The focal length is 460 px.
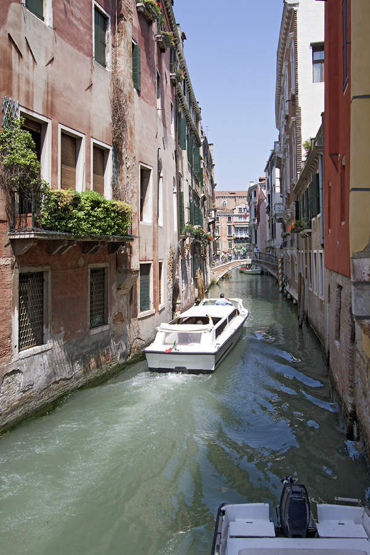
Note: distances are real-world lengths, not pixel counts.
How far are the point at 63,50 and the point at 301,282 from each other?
13339 millimetres

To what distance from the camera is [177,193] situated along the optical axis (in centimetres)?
1628

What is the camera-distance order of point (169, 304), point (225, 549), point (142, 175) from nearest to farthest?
1. point (225, 549)
2. point (142, 175)
3. point (169, 304)

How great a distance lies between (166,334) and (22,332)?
4.06 meters

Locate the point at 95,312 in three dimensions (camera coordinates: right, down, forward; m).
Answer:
(-1.81, 0.72, 9.33)

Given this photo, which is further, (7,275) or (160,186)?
(160,186)

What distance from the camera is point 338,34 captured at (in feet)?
26.0

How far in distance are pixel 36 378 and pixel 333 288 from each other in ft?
19.1

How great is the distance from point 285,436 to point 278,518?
9.82 feet

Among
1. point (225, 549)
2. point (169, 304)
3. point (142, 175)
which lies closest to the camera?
point (225, 549)

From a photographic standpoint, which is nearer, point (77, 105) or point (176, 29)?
point (77, 105)

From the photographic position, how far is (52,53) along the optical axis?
7.57m

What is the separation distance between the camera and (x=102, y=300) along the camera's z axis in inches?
376

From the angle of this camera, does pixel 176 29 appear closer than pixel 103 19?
No

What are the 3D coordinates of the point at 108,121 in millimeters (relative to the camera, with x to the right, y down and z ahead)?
(-1575, -3208, 9445)

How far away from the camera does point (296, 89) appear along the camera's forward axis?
19844 mm

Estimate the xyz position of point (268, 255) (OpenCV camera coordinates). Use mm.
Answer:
(7755, -2032, 42719)

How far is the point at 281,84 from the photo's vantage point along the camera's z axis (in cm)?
2781

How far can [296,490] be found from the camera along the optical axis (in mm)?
4031

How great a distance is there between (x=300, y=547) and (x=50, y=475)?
10.7 ft

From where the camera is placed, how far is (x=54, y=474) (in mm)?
5711

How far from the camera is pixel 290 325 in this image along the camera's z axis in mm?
17656

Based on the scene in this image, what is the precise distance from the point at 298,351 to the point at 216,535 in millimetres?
9728
